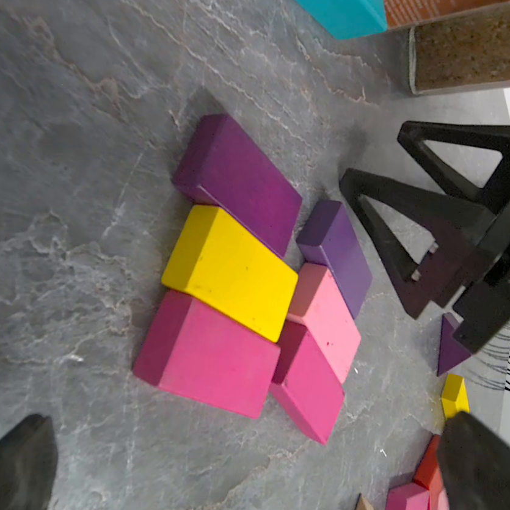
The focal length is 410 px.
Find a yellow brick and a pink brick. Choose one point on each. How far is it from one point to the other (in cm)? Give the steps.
Yellow brick: at (222, 266), depth ≈ 14.8 cm
Pink brick: at (206, 358), depth ≈ 14.4 cm
Gap across the image ≈ 3.0 cm
Depth gap = 14.8 − 14.4 = 0.4 cm
Distance = √(gap across the image² + depth gap²) = √(3.0² + 0.4²) = 3.0 cm
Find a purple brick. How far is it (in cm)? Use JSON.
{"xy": [226, 174], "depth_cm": 14.7}
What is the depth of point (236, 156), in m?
0.151
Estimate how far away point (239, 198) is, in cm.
15.4
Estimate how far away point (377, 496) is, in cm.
30.6
